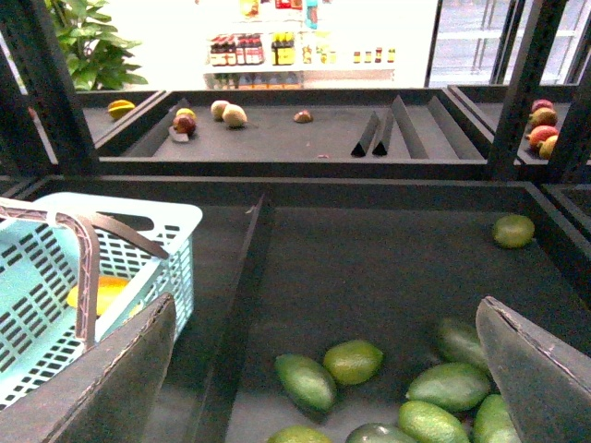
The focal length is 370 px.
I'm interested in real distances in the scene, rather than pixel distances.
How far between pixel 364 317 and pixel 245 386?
8.75 inches

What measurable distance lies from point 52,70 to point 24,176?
0.908 ft

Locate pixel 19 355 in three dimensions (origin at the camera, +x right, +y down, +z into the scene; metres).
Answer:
(-0.409, 0.193, 0.539)

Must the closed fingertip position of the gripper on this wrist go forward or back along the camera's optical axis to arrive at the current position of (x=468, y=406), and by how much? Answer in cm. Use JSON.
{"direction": "forward", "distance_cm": 33.7}

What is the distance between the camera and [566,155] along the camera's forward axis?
2.715 ft

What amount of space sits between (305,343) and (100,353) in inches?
20.72

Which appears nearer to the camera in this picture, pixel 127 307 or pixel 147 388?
pixel 147 388

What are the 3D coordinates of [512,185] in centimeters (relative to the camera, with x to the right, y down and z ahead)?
(49.1, -9.0, 82.5)

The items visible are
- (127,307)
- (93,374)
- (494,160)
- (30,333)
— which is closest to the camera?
(93,374)

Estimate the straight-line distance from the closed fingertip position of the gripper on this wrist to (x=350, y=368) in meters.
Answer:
0.436

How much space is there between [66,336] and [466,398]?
0.599 meters

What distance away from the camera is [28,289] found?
55.2 cm

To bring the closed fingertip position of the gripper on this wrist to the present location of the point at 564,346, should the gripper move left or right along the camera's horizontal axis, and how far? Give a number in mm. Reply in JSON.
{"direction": "right", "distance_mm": 50}

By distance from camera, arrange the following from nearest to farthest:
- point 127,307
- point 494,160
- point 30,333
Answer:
point 127,307 → point 30,333 → point 494,160

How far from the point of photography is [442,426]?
1.316 feet

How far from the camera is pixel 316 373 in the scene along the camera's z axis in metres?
0.480

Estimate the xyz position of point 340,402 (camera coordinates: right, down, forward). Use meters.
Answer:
(0.059, 0.234, 0.483)

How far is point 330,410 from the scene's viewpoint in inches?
18.69

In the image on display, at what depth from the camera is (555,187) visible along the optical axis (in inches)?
32.90

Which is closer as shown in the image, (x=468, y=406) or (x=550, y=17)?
(x=468, y=406)

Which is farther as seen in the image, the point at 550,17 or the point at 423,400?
the point at 550,17

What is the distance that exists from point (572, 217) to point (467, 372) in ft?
1.573

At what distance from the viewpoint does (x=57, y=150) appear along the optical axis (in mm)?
905

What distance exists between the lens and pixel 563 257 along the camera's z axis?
26.83 inches

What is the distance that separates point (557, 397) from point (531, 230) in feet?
2.568

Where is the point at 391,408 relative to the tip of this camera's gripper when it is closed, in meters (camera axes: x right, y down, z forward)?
(0.116, 0.215, 0.373)

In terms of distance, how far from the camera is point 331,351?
0.524 m
